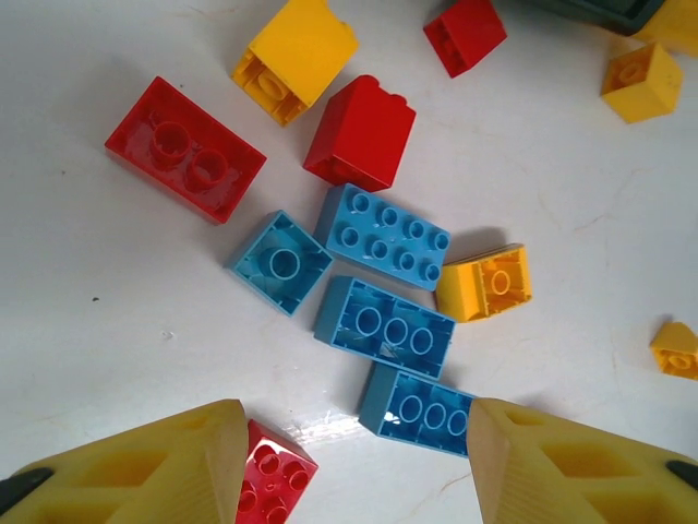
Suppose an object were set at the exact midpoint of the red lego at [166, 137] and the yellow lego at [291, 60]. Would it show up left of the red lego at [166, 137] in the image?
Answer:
No
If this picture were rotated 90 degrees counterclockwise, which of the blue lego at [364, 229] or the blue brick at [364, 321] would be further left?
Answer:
The blue lego
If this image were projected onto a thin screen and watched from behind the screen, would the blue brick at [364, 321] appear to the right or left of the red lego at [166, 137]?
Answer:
Left
